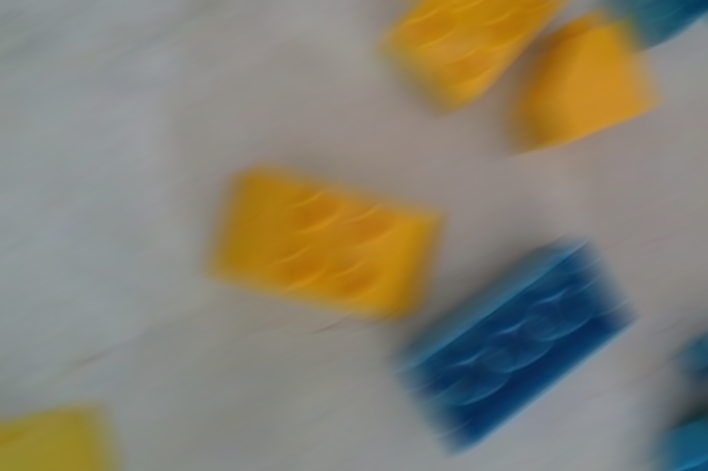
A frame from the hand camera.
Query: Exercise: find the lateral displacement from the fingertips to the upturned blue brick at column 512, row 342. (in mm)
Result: right by 20
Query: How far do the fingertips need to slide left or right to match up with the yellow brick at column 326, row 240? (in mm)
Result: left by 34
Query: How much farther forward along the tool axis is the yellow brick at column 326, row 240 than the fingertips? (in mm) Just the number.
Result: 101
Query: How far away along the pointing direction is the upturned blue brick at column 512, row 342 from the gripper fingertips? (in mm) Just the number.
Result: 101
